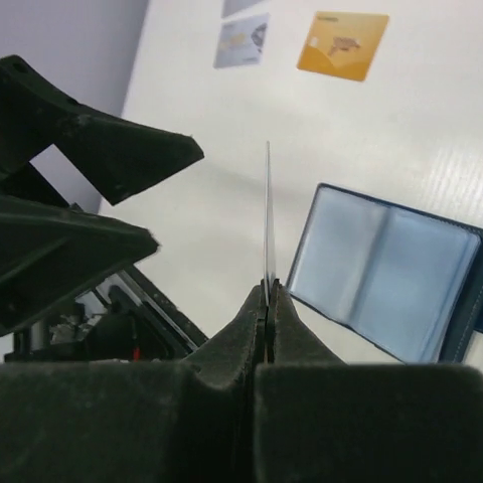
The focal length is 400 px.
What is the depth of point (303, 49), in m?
0.375
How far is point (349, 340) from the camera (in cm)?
31.1
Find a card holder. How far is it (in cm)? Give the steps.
Location: (399, 274)
Edges: (389, 353), (429, 215)
Span in the image = √((429 − 389)² + (353 − 215)²) = 144 px
Physical span ≈ 10.0 cm
Distance = focal length × physical span / span in the image = 400 × 10.0 / 144 = 27.8 cm
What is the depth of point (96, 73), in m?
0.660
